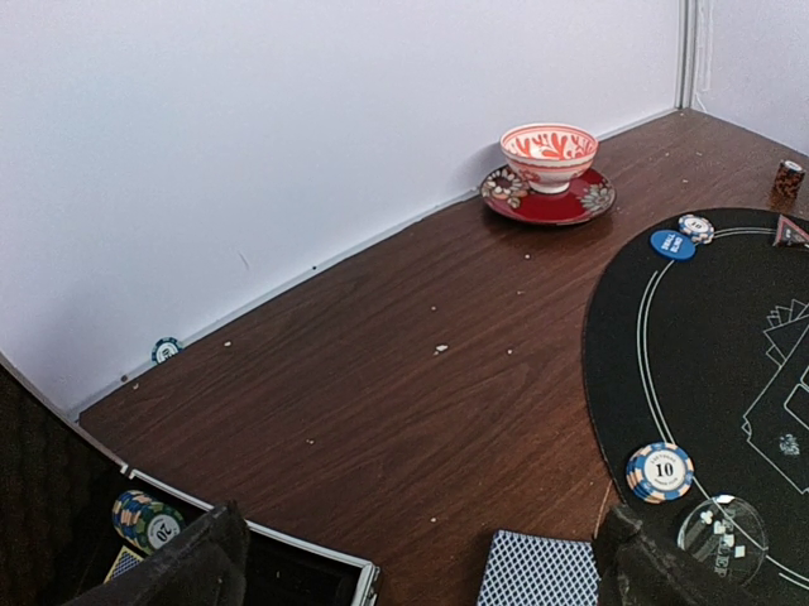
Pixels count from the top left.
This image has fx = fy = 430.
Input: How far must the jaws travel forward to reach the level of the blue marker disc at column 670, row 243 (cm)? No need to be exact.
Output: Still 31 centimeters.
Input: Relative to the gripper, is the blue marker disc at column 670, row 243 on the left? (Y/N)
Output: N
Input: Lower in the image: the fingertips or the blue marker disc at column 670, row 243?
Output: The fingertips are lower in the image.
